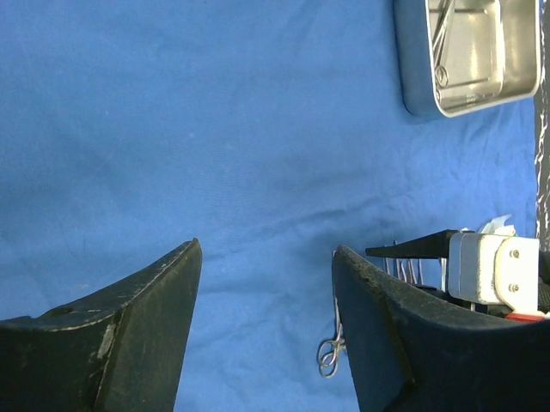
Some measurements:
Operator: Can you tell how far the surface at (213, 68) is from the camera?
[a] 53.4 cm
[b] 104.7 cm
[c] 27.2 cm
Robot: [c] 27.2 cm
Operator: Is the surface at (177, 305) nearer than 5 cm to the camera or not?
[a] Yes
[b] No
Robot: [b] No
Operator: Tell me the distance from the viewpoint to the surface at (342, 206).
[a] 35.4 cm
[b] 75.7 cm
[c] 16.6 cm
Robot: [a] 35.4 cm
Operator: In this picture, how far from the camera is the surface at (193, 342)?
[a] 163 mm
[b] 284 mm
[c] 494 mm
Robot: [b] 284 mm
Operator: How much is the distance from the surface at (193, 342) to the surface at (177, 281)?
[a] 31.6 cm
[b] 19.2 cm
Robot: [b] 19.2 cm
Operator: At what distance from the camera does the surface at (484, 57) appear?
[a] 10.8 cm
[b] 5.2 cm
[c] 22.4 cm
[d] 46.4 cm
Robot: [d] 46.4 cm
